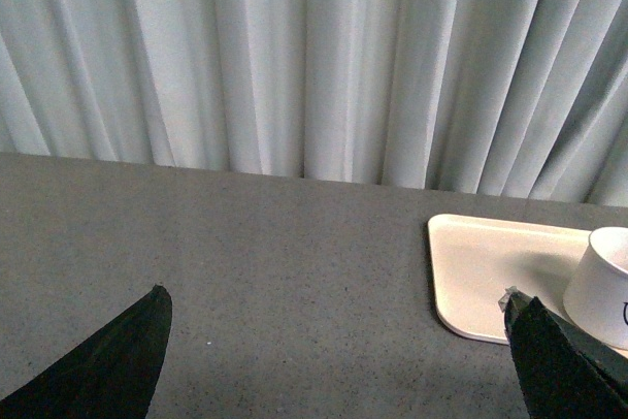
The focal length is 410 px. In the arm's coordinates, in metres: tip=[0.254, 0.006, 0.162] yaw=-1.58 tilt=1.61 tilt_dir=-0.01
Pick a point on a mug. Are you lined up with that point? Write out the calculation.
Mug: pixel (597, 291)
Going straight down, the gripper lands: below the picture
Error right in the picture ≈ 0.268 m
Error up in the picture ≈ 0.214 m
Picture right, in the arm's axes = (cos(yaw), sin(yaw)) = (cos(-1.58), sin(-1.58)) = (-0.009, -1.000)
Picture up, in the arm's axes = (-sin(yaw), cos(yaw)) = (1.000, -0.009)
Move = error right × picture right + error up × picture up = 0.268 × (-0.009, -1.000) + 0.214 × (1.000, -0.009) = (0.212, -0.270) m
Target = tip + move = (0.254, 0.006) + (0.212, -0.270) = (0.466, -0.264) m
Distance to move = √(0.212² + (-0.270)²) = 0.343 m
Lined up (within 0.02 m)? 0.343 ≥ 0.02, so no
